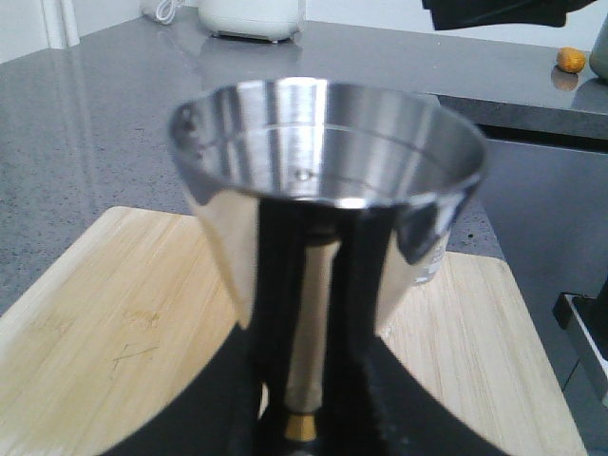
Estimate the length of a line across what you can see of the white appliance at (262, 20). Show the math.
Physical size ≈ 20.4 cm
Endpoints: (201, 20), (301, 20)
Size in the image = 301 - 201 = 100 px
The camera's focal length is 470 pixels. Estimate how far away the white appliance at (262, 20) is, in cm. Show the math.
Distance from the camera = focal length * physical size / size in the image = 470 * 20.4 / 100 = 95.9 cm
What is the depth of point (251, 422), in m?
0.075
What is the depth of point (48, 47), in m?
0.772
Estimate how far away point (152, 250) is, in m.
0.296
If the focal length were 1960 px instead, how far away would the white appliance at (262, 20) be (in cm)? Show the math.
Distance from the camera = focal length * physical size / size in the image = 1960 * 20.4 / 100 = 399.8 cm
